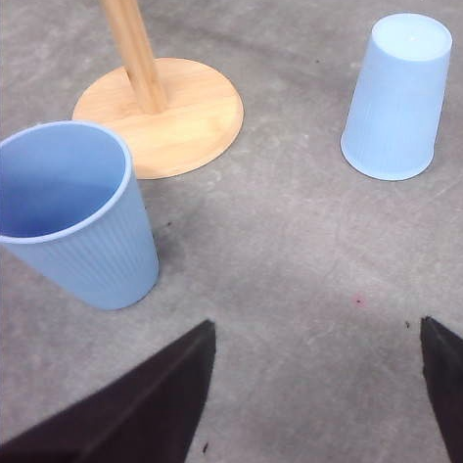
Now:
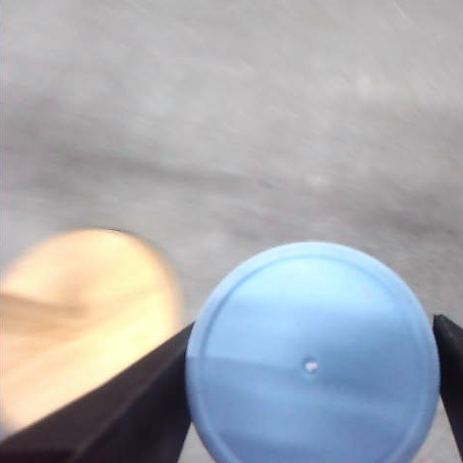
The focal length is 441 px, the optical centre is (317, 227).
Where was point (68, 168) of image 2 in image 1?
[163, 32]
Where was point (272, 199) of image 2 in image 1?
[317, 68]
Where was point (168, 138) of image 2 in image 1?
[244, 28]
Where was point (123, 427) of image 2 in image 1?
on the gripper
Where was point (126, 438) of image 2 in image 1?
on the gripper
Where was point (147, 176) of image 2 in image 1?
[225, 45]
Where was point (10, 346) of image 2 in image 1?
[104, 110]
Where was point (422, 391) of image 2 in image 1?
moved
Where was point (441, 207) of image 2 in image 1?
hidden
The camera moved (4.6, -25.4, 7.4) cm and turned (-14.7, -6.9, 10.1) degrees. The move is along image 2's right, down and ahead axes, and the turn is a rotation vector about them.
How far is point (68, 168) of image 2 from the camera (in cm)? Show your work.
In image 1: (163, 32)
Lens distortion: small
Without the rotation = (163, 32) rotated by (14.7, 6.9, -10.1) degrees = (156, -80)
Disparity in y = -80 − 168 = -248 px
Pixels from centre = -80 − 227 = -307 px
Depth = (focal length × move down − pixels from centre × move ahead) / disparity = (441 × (-25.4) − (-307) × 7.4) / (-248) = (-11201.4 − (-2271.8)) / (-248) = -8929.6 / (-248) = 36.0 cm
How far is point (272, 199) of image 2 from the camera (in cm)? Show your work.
In image 1: (317, 68)
Lens distortion: small
Without the rotation = (317, 68) rotated by (14.7, 6.9, -10.1) degrees = (331, -79)
Disparity in y = -79 − 199 = -278 px
Pixels from centre = -79 − 227 = -306 px
Depth = (focal length × move down − pixels from centre × move ahead) / disparity = (441 × (-25.4) − (-306) × 7.4) / (-278) = (-11201.4 − (-2264.4)) / (-278) = -8937 / (-278) = 32.1 cm
